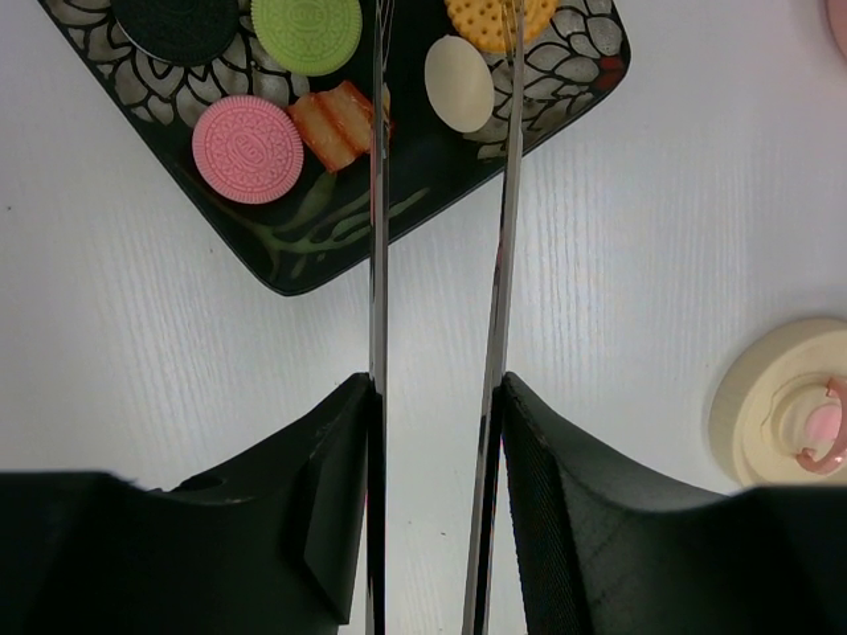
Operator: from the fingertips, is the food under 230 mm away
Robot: yes
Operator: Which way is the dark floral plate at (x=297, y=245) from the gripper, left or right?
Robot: left
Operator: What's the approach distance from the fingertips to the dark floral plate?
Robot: 89 mm
